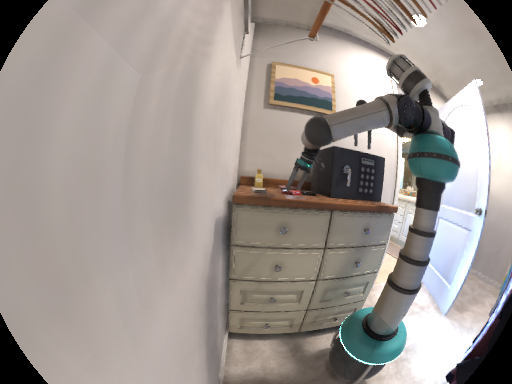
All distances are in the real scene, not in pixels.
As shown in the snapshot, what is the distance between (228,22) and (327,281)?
1041 millimetres

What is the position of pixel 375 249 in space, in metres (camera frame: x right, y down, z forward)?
(0.630, 0.303, 0.710)

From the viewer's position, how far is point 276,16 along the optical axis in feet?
1.45

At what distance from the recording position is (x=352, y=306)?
2.480 feet

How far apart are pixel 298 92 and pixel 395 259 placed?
2.50 m

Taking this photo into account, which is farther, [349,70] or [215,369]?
[349,70]

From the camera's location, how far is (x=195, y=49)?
14.8 cm

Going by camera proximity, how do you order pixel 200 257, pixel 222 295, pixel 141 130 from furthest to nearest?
pixel 222 295, pixel 200 257, pixel 141 130

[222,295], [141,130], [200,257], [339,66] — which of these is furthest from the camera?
[339,66]

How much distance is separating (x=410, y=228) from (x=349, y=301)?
61.3 centimetres

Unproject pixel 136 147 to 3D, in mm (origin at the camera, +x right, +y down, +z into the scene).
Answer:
(-84, -31, 96)

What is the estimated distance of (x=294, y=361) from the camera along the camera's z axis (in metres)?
0.60

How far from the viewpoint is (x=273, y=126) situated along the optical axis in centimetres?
104.2

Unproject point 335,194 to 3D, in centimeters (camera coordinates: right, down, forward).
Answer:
(38.8, 1.2, 77.2)

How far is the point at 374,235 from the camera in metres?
0.70

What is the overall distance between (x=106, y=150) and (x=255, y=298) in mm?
847

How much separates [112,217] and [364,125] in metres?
0.52

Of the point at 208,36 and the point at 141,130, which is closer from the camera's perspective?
the point at 141,130

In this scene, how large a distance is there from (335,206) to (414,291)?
486 millimetres

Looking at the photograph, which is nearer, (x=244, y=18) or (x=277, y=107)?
(x=244, y=18)

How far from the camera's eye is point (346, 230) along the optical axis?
687 millimetres

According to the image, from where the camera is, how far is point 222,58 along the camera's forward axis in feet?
0.92

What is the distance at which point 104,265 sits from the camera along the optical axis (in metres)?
0.07
